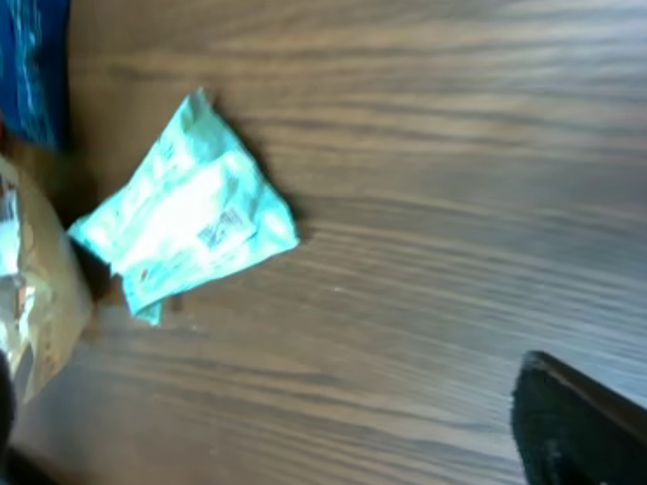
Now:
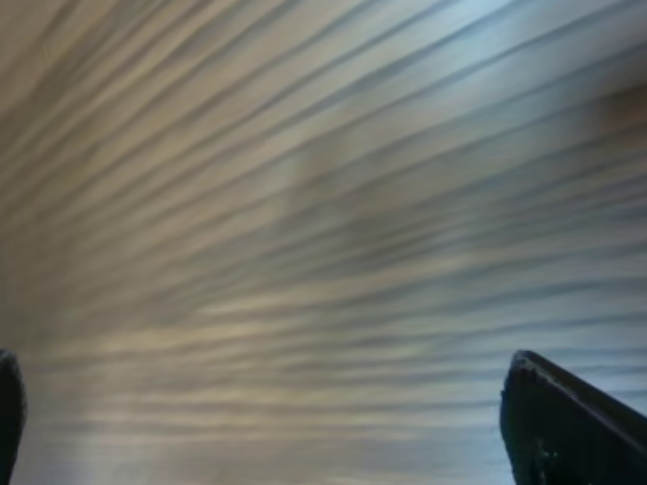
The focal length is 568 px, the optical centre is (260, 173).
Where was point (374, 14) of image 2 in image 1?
out of view
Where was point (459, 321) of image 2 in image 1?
out of view
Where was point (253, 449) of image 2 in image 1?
[508, 169]
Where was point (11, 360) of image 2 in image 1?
on the gripper
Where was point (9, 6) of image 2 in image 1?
out of view
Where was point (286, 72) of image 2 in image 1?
out of view
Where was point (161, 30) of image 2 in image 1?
out of view
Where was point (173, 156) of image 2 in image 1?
out of view
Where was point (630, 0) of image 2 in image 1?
out of view
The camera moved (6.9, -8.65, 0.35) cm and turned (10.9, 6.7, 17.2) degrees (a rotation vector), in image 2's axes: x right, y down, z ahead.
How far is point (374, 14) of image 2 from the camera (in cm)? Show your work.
Match in image 1: out of view, so can't triangulate
Depth by eye ≈ 15.1 cm
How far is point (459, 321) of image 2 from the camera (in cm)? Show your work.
Match in image 1: out of view, so can't triangulate
Depth by eye ≈ 16.0 cm
